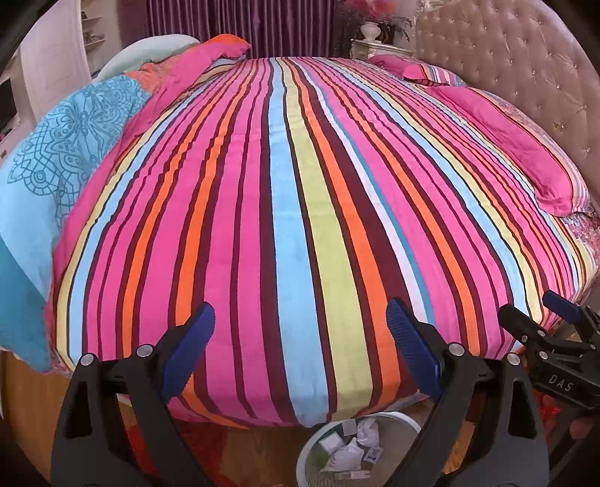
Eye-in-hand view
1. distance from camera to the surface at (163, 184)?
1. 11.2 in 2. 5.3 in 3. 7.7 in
1.
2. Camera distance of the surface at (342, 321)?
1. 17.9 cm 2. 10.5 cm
1.
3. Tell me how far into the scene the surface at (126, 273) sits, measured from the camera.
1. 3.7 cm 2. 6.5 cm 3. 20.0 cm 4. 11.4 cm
3.
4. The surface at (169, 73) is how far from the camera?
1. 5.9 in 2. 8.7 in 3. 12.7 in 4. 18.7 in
4.
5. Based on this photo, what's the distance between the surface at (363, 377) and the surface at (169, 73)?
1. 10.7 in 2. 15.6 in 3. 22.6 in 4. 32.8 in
4.
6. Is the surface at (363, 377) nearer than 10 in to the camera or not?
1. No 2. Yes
2.
